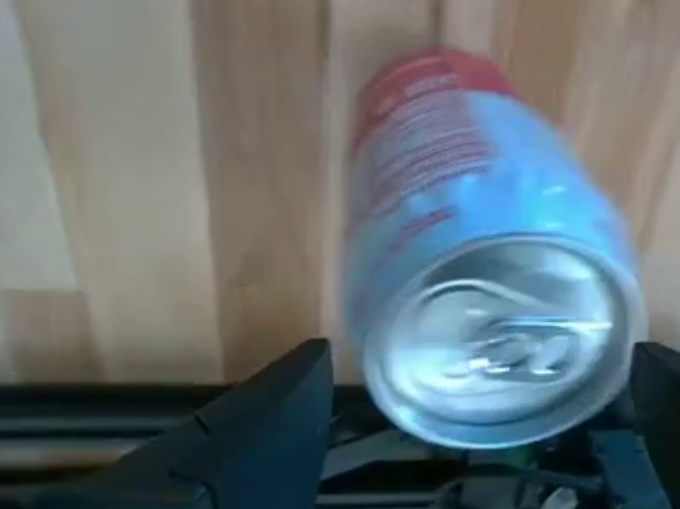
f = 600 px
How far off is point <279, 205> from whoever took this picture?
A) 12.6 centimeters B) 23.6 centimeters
B
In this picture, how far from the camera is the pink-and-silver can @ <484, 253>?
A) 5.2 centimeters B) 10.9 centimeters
B
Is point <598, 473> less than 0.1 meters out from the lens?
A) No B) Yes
A
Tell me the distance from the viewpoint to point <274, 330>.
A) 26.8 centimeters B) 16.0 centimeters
A
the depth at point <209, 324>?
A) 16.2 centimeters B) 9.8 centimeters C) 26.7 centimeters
C
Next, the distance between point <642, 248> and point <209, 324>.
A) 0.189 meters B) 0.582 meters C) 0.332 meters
A
